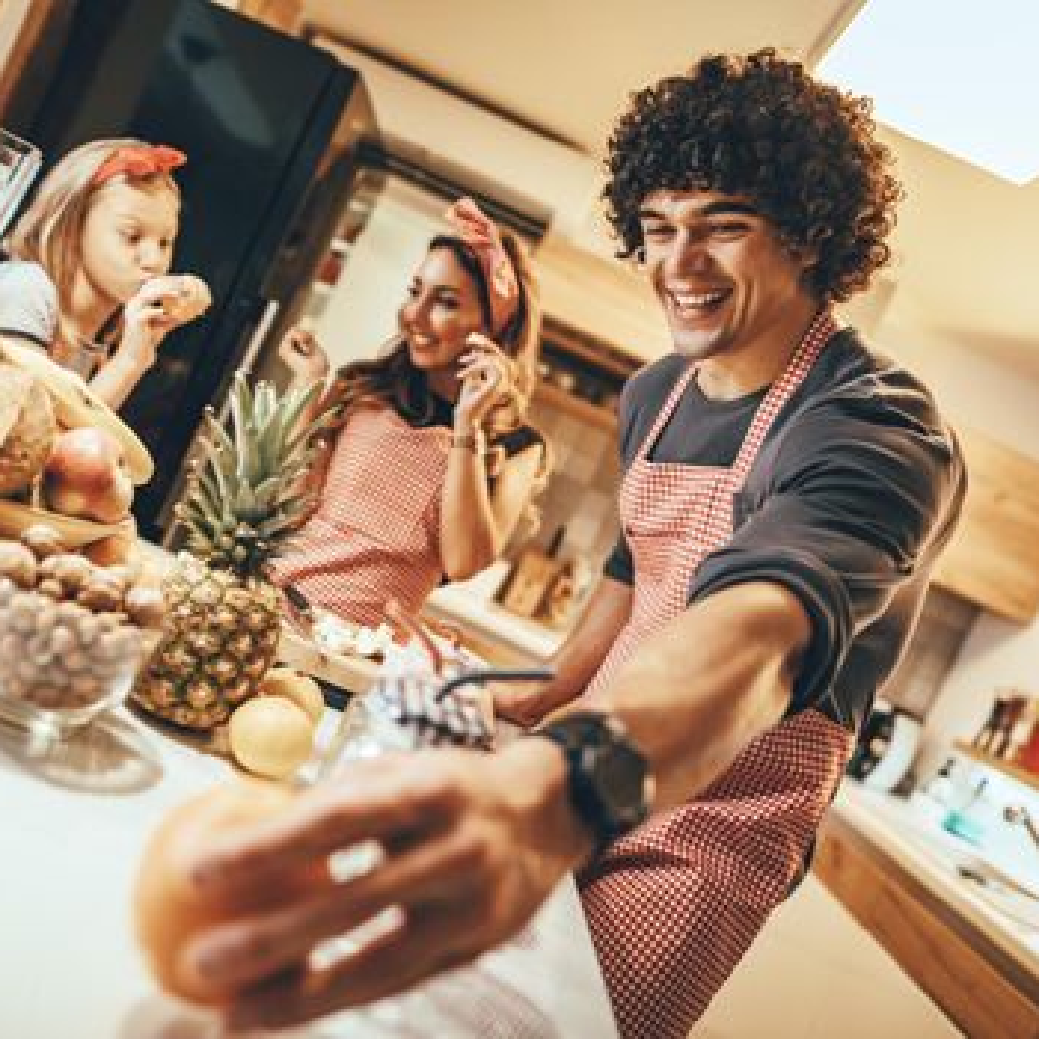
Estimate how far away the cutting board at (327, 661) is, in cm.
130.8
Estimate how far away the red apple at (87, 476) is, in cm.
92.4
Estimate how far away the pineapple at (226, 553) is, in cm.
92.0
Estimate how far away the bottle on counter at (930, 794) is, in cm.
433.2
